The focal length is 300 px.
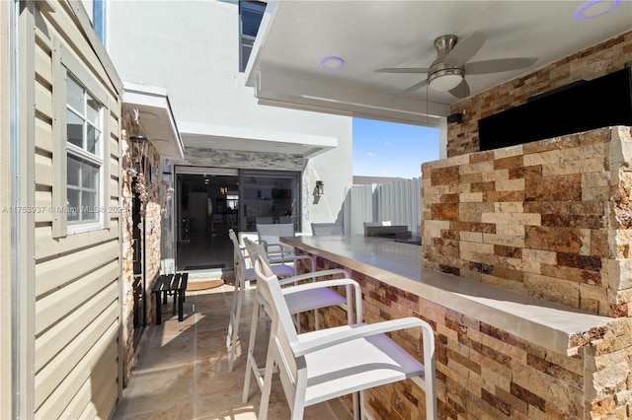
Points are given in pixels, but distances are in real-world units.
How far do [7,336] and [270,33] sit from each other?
2860 mm

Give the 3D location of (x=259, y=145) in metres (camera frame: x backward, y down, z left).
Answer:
(-6.14, -1.31, 1.15)

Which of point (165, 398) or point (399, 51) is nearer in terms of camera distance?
point (165, 398)

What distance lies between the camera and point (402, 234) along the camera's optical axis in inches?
144

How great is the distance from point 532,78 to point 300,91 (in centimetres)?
290

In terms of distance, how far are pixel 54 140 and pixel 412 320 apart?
1.78 metres

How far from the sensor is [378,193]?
7086 mm

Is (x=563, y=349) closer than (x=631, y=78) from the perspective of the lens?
Yes

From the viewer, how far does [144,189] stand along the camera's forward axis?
3.47 m

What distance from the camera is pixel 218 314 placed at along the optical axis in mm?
4340

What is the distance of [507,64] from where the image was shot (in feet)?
10.2

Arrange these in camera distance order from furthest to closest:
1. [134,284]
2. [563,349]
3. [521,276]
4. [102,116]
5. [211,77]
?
[211,77]
[134,284]
[102,116]
[521,276]
[563,349]

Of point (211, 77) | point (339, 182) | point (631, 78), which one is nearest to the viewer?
point (631, 78)

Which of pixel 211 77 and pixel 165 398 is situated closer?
pixel 165 398

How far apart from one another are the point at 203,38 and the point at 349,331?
7.17 meters

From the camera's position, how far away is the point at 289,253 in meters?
5.09

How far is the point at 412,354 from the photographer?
1534 millimetres

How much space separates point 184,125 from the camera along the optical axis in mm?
5180

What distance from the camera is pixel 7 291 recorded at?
1110 millimetres

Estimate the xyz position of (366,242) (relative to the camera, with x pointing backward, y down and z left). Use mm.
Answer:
(-2869, 303, -481)

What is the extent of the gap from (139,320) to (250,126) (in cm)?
445

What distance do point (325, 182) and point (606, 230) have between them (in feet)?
21.9

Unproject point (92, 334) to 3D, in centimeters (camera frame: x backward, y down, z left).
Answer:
(-185, 76, 136)
